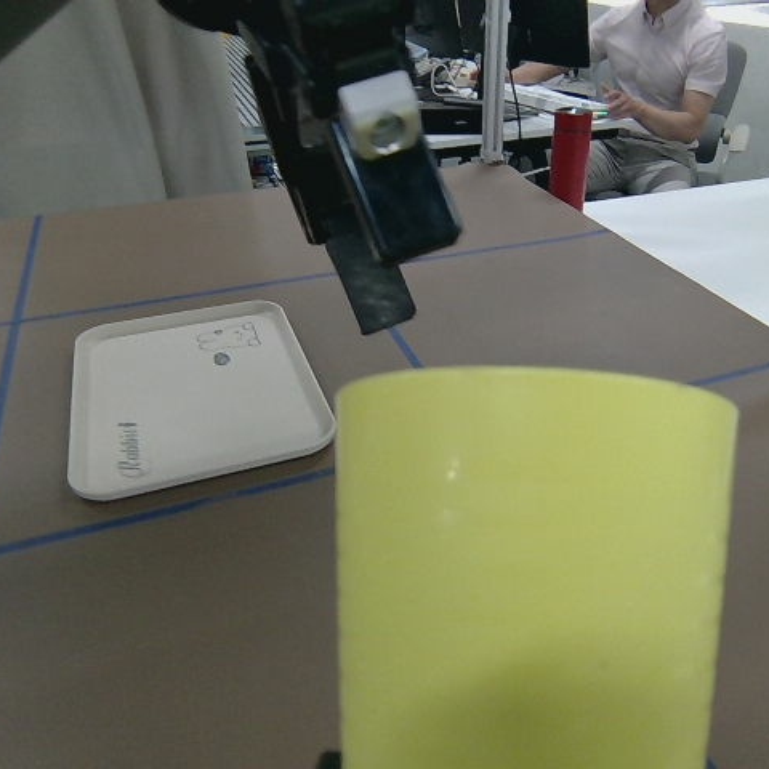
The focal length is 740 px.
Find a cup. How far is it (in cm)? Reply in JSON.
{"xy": [534, 513], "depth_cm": 9.5}
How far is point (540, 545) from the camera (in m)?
0.095
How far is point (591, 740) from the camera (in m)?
0.097
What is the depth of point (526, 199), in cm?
123.7
